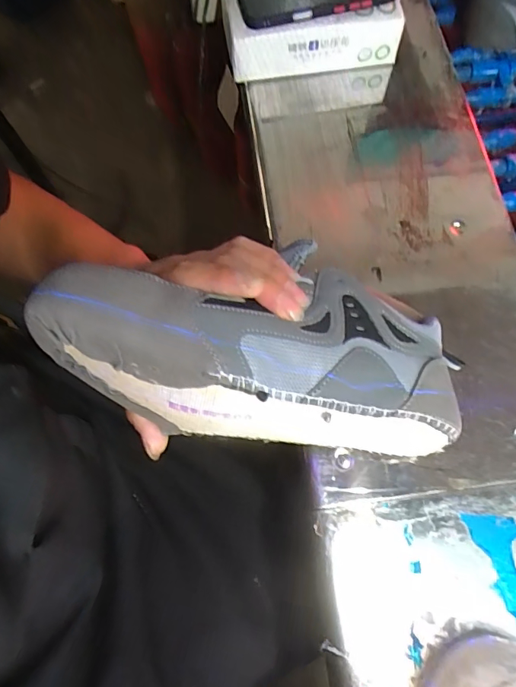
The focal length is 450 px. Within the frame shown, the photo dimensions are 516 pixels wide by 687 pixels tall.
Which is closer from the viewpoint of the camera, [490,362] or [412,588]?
[412,588]

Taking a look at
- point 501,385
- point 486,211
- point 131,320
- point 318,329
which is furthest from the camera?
point 486,211

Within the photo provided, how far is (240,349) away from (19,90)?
183.2 cm

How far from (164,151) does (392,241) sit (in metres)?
1.33

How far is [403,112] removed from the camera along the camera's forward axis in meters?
0.48

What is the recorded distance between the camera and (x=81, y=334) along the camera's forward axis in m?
0.24

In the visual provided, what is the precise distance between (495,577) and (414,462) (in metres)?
0.10

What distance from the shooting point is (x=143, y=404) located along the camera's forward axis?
0.28m

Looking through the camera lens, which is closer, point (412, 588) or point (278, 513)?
point (412, 588)

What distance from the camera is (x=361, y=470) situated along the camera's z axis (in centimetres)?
35.9

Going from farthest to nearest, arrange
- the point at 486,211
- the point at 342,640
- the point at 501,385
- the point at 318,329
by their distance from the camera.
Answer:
the point at 486,211, the point at 501,385, the point at 342,640, the point at 318,329

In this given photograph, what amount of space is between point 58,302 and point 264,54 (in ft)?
1.28

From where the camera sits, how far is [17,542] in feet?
0.96

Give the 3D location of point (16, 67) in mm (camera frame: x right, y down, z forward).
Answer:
(-850, -973, 1589)

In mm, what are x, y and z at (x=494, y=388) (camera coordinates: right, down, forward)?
(199, 38, 380)

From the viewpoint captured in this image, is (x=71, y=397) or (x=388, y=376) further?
(x=71, y=397)

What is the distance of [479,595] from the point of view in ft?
1.07

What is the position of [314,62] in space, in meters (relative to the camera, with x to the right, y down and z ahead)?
(0.062, -0.305, 0.490)

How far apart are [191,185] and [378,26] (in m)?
1.11

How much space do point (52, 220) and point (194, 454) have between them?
282 millimetres

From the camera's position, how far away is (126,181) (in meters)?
1.64

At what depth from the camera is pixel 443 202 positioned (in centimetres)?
43.8

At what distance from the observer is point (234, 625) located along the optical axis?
45.7 cm
